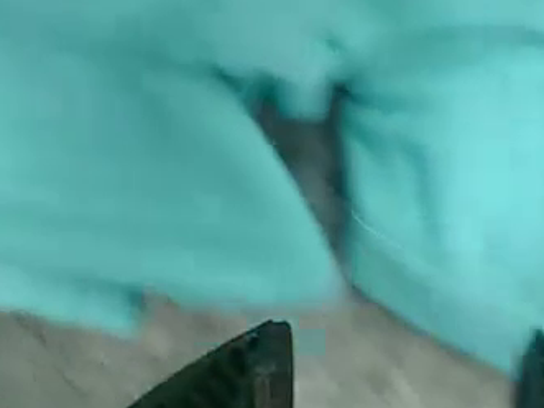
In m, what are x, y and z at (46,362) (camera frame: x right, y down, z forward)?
(-0.052, 0.037, 0.178)

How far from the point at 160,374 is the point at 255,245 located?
2.08 inches

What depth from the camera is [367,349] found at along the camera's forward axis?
17.4cm

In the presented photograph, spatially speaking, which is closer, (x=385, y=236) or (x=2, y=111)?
(x=2, y=111)

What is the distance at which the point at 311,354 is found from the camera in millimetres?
176

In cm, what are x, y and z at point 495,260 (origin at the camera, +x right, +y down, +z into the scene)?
(5.1, 1.3, 16.6)

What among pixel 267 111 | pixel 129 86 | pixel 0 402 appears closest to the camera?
pixel 129 86

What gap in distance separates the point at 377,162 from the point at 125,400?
8.3 cm

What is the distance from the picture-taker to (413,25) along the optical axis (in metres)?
0.15

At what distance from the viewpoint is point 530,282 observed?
0.17 metres

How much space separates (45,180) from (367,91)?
6.6 cm

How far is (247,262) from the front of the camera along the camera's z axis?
0.15 metres

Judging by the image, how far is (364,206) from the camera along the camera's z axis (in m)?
0.16

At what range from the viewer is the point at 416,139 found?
159 mm

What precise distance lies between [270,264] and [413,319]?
4.5 cm

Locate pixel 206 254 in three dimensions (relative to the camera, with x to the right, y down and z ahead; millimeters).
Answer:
(-13, 10, 146)

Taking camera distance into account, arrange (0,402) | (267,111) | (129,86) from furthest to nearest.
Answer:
(0,402)
(267,111)
(129,86)

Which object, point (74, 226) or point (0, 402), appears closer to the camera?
point (74, 226)

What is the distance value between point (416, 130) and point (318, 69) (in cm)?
2.7

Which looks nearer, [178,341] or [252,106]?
[252,106]

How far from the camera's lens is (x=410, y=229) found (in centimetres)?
16.5

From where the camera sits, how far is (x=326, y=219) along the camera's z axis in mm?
165
